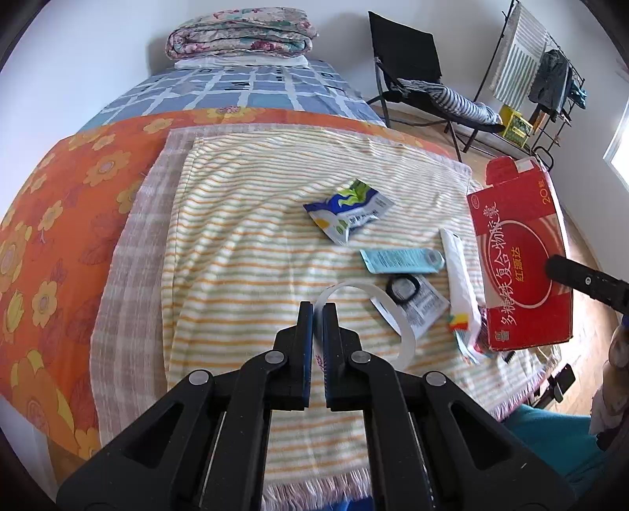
(1) I'd like the distance from the camera to the point at [499, 312]. (in centimeters)
Solution: 14.7 centimeters
(2) Say which is nearer to the lens: the point at [430, 103] or the point at [256, 385].
Solution: The point at [256, 385]
(3) I want to know how far the point at [358, 69] is from the point at [252, 379]. (in centimeters)
Solution: 192.3 centimeters
(4) distance camera the point at [234, 160]
(in centimeters)
Solution: 31.3 centimeters
(5) which is nearer, the point at [358, 69] or the point at [252, 379]
Solution: The point at [252, 379]
(6) Are the camera and the point at [387, 388] separated by more than 4 centimeters?
Solution: Yes
(7) Length of the straight line joining the point at [256, 385] and the point at [499, 312]? (in centimeters)
Solution: 18.4 centimeters
(8) Distance of the point at [430, 103] relative to the point at [387, 388]? (in centimeters)
Solution: 106.1 centimeters
